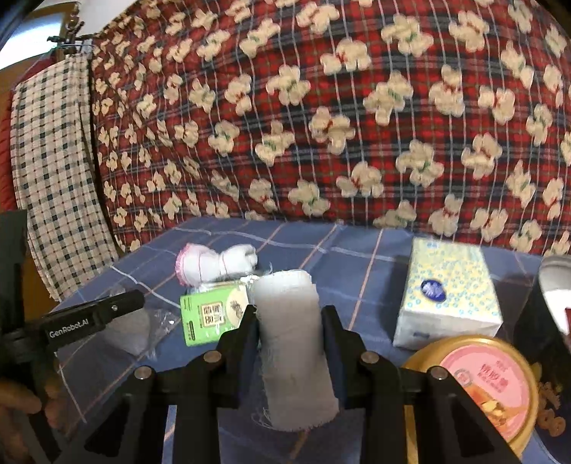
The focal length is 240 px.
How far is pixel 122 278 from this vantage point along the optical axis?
0.326 m

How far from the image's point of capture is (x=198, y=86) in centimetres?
38.8

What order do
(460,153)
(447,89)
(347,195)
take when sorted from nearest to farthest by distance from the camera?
(447,89) → (460,153) → (347,195)

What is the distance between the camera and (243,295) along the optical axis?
0.656 feet

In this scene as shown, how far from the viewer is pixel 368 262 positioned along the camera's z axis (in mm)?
302

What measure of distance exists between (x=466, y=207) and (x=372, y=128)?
0.201 meters

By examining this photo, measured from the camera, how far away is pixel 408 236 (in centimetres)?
35.2

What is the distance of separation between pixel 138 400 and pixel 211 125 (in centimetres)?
46.6

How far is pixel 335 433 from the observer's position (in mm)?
113

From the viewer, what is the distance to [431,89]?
0.241 m

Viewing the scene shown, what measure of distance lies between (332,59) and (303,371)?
0.377m

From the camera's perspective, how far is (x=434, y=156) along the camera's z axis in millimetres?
289

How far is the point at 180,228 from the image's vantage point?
0.510 m

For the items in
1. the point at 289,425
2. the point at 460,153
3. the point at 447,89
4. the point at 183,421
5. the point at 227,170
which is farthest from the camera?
the point at 227,170

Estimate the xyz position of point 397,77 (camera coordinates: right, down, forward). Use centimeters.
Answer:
(15.6, -22.3, 25.4)

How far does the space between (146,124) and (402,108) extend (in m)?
0.575

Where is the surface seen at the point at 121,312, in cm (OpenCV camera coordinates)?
(-14.1, 6.5, 15.7)

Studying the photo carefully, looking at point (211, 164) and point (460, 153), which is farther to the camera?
point (211, 164)

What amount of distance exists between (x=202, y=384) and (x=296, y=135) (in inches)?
14.54

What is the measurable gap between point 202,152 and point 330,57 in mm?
312

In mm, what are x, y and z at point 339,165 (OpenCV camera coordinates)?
(85, -107, 359)

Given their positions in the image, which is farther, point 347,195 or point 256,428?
point 347,195

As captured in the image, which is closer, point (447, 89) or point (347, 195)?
point (447, 89)
